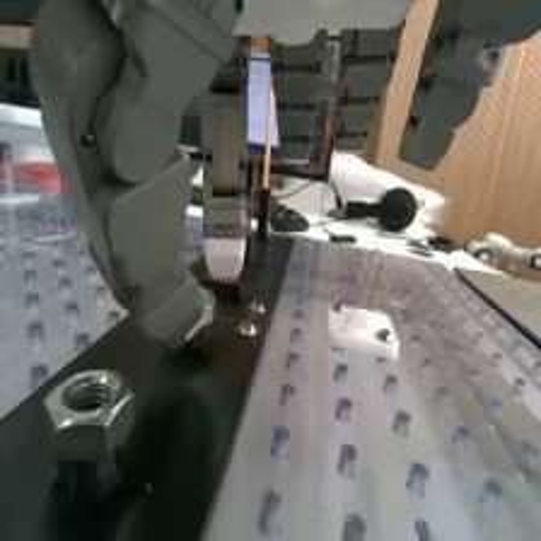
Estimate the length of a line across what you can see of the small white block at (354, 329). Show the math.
Real size ~ 3.7 cm
Edges: (329, 324), (397, 338)
Size in pixels = sqrt((397 - 329)**2 + (338 - 324)**2) = 69 px
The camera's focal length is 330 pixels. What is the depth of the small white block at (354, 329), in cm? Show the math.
Distance from the camera = focal length * real size / size in pixels = 330 * 3.7 / 69 = 17.7 cm
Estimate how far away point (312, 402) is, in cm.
13.9
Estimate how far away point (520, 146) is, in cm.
229.4
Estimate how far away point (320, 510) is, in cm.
9.6
